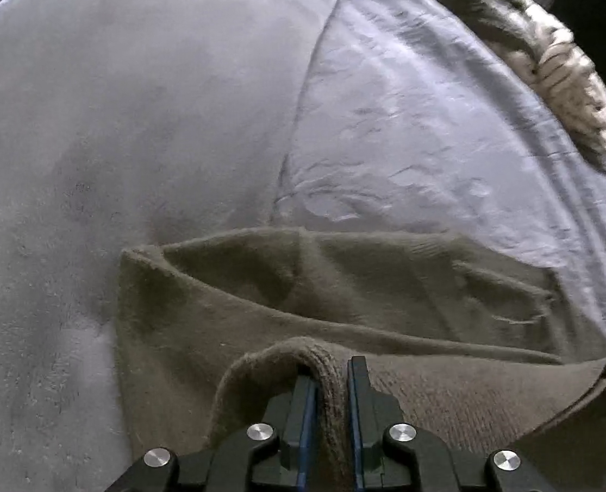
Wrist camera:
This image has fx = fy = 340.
- est. distance the lavender embossed quilt at 414,127 to the small olive-brown knitted garment at 332,279 (cm): 16.7
- est. distance pixel 511,98 to the grey fleece blanket at 87,153 (cm): 41.3
- est. distance pixel 147,232 to pixel 562,165 (cm): 41.2
- est. distance pixel 409,316 to pixel 417,224 (cm): 7.0
- est. distance pixel 255,480 to pixel 551,191 (cm): 37.8
- camera range to pixel 511,98 (cm): 31.3
- closer one (the small olive-brown knitted garment at 332,279, pixel 562,165): small olive-brown knitted garment at 332,279
- farther-by pixel 417,224 vs the grey fleece blanket at 87,153 (cm): 7.7
